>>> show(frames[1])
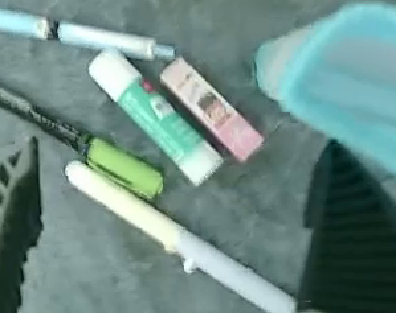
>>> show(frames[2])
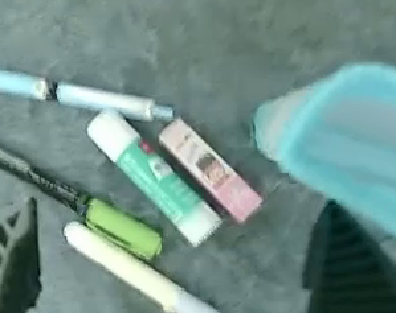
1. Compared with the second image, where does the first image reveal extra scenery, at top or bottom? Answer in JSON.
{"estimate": "bottom"}
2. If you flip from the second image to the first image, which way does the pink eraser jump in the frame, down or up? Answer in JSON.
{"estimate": "up"}
